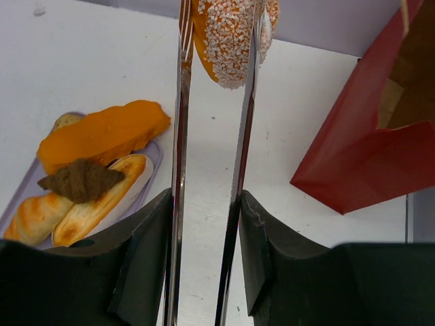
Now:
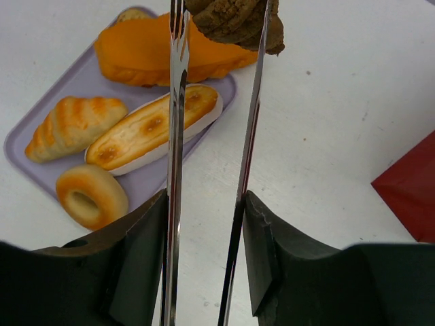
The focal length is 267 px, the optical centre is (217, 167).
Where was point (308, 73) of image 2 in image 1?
[213, 118]
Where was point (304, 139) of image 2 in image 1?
[226, 168]
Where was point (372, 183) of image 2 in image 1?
[290, 182]
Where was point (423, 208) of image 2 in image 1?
[327, 189]
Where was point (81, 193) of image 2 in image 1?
hidden
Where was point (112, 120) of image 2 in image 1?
[65, 205]
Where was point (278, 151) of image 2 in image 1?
[208, 184]
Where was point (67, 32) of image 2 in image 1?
[17, 150]
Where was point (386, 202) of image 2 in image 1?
[307, 194]
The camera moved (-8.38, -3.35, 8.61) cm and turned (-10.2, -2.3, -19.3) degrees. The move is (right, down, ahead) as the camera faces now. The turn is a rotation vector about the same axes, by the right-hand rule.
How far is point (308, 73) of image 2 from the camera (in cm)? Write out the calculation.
In image 1: (213, 118)
Lens distortion: small
With the camera's turn undone = (213, 118) rotated by (10.2, 2.3, 19.3) degrees = (249, 71)
Disparity in x = 249 - 308 = -59 px
Pixels from centre = 249 - 217 = 32 px
Depth = (focal length * move right - pixels from centre * move ahead) / disparity = (267 * (-8.38) - 32 * 8.61) / (-59) = (-2237.46 - 275.52) / (-59) = -2512.98 / (-59) = 42.6 cm
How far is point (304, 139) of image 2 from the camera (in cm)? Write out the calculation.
In image 1: (226, 168)
Lens distortion: small
With the camera's turn undone = (226, 168) rotated by (10.2, 2.3, 19.3) degrees = (244, 126)
Disparity in x = 244 - 304 = -60 px
Pixels from centre = 244 - 217 = 27 px
Depth = (focal length * move right - pixels from centre * move ahead) / disparity = (267 * (-8.38) - 27 * 8.61) / (-60) = (-2237.46 - 232.47) / (-60) = -2469.93 / (-60) = 41.2 cm
